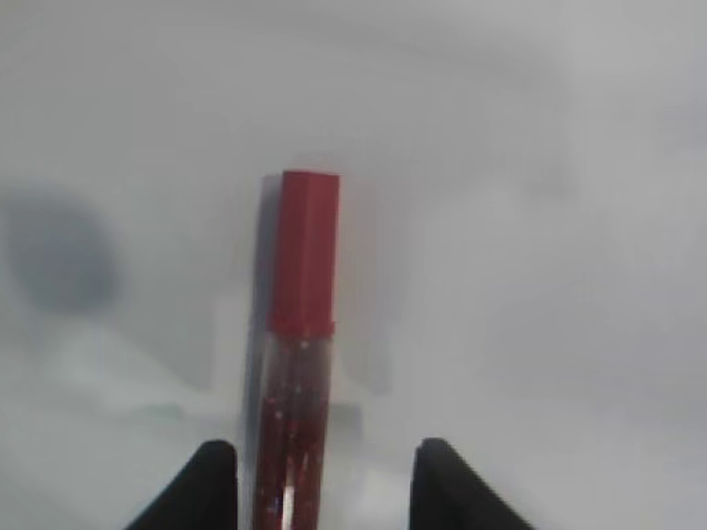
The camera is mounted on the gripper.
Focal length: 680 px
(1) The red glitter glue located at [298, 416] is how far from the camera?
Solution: 139 mm
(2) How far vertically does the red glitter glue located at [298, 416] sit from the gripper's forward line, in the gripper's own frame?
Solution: 2 mm up
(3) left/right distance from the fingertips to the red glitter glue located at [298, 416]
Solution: 5 mm to the left
